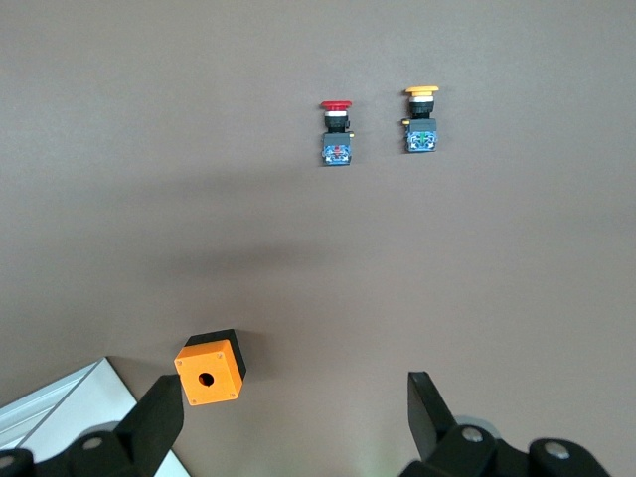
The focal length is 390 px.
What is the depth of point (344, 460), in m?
0.644
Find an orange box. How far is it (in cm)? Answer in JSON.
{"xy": [211, 365], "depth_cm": 52.5}
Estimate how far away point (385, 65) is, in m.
0.473
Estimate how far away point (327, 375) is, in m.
0.598
